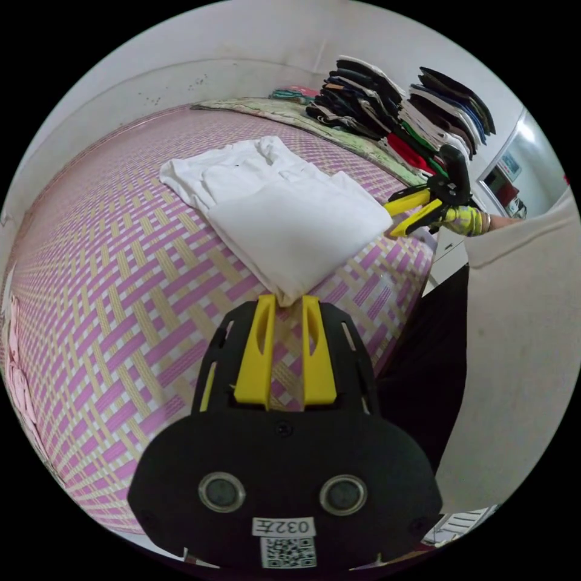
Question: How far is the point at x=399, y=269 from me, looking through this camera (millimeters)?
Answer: Depth: 281 millimeters.

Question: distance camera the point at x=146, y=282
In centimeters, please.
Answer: I'd estimate 18.1 centimeters.

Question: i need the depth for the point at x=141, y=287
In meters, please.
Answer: The camera is 0.176 meters from the point at x=141, y=287.

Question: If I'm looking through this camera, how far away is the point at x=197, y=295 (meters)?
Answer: 0.190 meters.

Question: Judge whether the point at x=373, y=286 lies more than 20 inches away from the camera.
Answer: No

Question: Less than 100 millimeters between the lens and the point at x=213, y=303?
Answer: No

